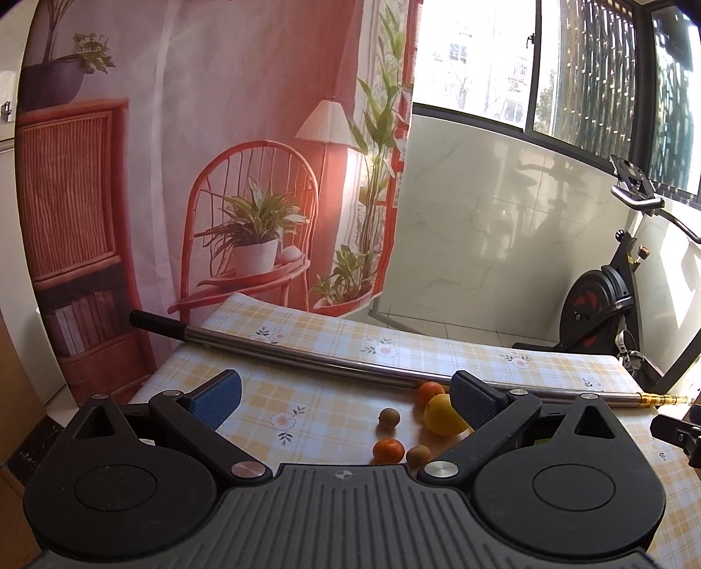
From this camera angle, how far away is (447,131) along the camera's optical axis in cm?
124.6

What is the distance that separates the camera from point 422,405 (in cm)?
42.7

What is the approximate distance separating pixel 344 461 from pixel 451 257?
129.2cm

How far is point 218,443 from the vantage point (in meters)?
0.070

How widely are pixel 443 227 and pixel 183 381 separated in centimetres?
129.0

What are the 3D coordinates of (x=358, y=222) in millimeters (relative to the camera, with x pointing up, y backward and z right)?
(253, -1099, 48)

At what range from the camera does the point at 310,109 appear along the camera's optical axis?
734mm

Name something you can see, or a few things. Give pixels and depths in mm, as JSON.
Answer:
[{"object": "printed backdrop", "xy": [197, 153], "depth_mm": 558}, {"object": "checked tablecloth", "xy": [333, 394], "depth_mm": 440}, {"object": "yellow lemon", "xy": [443, 416], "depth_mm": 369}, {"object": "long metal pole", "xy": [351, 366], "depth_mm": 464}]

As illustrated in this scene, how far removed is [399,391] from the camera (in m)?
0.460

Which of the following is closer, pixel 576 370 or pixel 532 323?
pixel 576 370

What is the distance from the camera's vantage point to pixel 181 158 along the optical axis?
533 millimetres

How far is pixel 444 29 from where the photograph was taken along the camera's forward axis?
44.22 inches

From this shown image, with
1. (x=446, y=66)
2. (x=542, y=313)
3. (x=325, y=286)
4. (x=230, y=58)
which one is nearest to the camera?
(x=230, y=58)

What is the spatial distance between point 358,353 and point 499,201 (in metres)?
1.185

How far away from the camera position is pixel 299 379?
1.501 feet

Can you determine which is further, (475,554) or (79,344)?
(79,344)

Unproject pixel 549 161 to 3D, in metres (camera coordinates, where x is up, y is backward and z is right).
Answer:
(0.634, -1.222, 0.961)

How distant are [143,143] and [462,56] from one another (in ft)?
4.782
